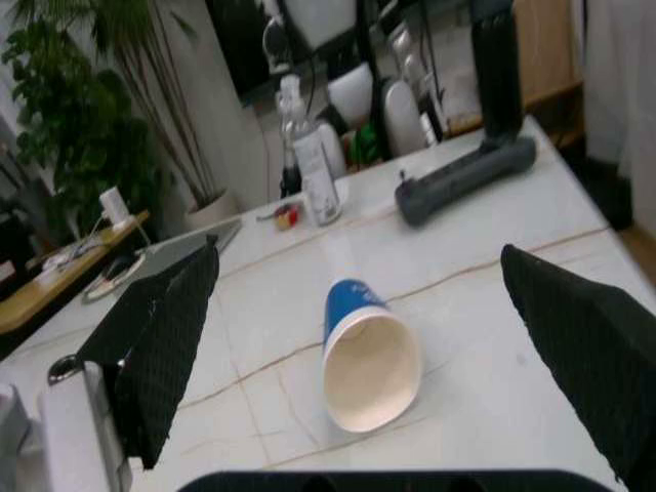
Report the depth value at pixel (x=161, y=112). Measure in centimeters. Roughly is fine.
257 cm, roughly.

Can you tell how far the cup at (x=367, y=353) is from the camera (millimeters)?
Maybe 308 mm.

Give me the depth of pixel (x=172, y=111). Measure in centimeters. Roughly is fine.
Estimated at 256 cm.

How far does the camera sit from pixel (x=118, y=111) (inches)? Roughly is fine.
It's roughly 98 in from the lens.

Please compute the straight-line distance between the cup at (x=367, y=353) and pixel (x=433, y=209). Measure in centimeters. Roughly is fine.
My estimate is 27 cm.

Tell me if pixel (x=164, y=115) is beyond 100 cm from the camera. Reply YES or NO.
YES

